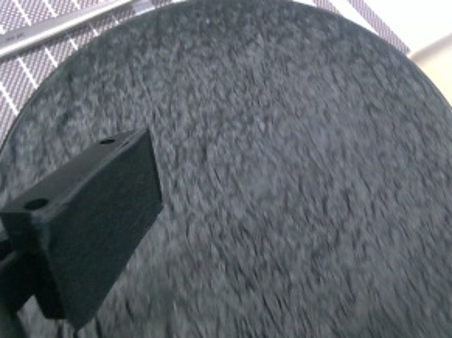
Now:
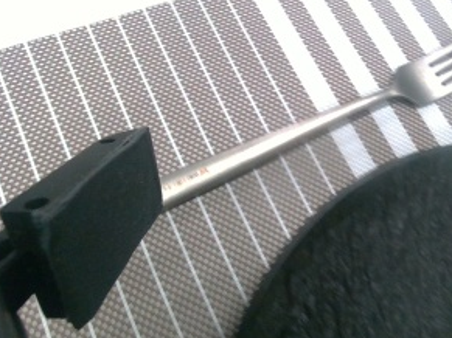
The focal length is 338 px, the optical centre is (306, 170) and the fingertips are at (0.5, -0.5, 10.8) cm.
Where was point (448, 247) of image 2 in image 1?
[218, 70]
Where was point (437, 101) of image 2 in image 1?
out of view
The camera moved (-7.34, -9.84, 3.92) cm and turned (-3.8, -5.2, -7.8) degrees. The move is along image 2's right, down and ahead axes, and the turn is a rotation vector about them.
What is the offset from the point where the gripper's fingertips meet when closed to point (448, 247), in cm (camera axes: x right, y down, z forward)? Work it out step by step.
In image 1: (218, 70)
Lens distortion: small
Without the rotation = (218, 70) rotated by (3.8, 5.2, 7.8) degrees = (264, 38)
Shift in y = 38 − 247 = -209 px
Pixels from centre = 38 − 170 = -132 px
Depth = (focal length × move down − pixels from centre × move ahead) ÷ shift = (338 × (-9.84) − (-132) × 3.92) ÷ (-209) = (-3325.92 − (-517.44)) ÷ (-209) = -2808.48 ÷ (-209) = 13.4 cm
Right of the camera = (x − centre x) × depth ÷ focal length = (448 − 306) × 13.4 ÷ 338 = 5.6 cm
Down from the camera = (y − centre y) × depth ÷ focal length = (247 − 170) × 13.4 ÷ 338 = 3.1 cm
From the fingertips = (right, down, depth) − fingertips = (5.6, 3.1, 13.4) − (0.5, -0.5, 10.8) = (5.1, 3.6, 2.6) cm
Would the fingertips close on that exact spot? no
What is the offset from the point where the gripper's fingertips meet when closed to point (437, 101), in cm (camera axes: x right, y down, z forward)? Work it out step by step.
In image 1: out of view, so can't triangulate
Depth ≈ 16.3 cm
Right of the camera = (x − centre x) × depth ÷ focal length = (437 − 306) × 16.3 ÷ 338 = 6.3 cm
Down from the camera = (y − centre y) × depth ÷ focal length = (101 − 170) × 16.3 ÷ 338 = -3.3 cm
From the fingertips = (right, down, depth) − fingertips = (6.3, -3.3, 16.3) − (0.5, -0.5, 10.8) = (5.8, -2.8, 5.5) cm
Would the fingertips close on that exact spot? no
